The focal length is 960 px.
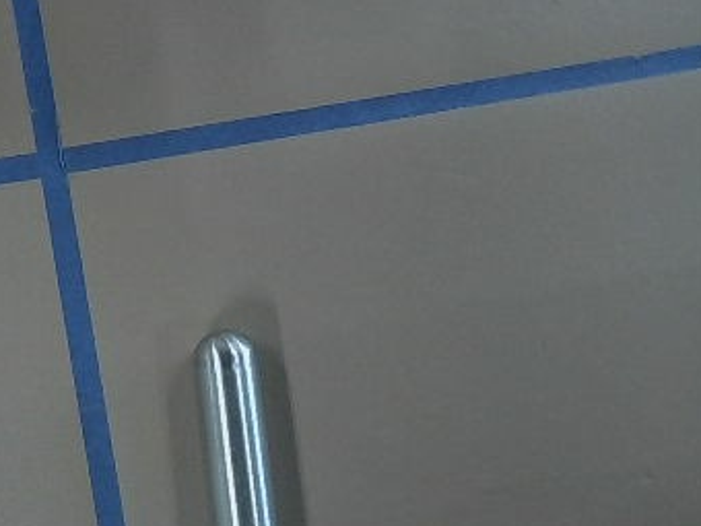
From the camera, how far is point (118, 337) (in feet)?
1.163

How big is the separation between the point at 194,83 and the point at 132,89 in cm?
2.4

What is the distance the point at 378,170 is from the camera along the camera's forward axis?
1.222 feet

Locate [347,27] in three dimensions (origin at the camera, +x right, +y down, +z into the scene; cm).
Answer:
(-0.1, -9.1, 37.1)

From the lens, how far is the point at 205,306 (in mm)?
360

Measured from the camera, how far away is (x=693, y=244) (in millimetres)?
395

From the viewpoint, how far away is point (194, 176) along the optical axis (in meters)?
0.360

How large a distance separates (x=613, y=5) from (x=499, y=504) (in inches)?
7.91

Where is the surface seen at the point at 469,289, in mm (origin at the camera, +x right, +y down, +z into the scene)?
(45, 10, 379)

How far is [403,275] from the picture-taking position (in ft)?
1.227

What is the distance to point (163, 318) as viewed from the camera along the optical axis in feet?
1.173

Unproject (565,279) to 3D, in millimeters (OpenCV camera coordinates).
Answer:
(83, 6, 386)

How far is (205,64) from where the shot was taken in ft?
1.183

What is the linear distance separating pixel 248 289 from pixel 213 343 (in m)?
0.026

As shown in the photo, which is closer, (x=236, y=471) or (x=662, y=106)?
(x=236, y=471)

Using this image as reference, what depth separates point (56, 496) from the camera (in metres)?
0.350

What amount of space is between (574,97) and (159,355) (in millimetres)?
191

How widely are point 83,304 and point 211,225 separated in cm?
5.6

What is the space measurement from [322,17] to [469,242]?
104 millimetres

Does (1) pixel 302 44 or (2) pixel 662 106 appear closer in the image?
(1) pixel 302 44
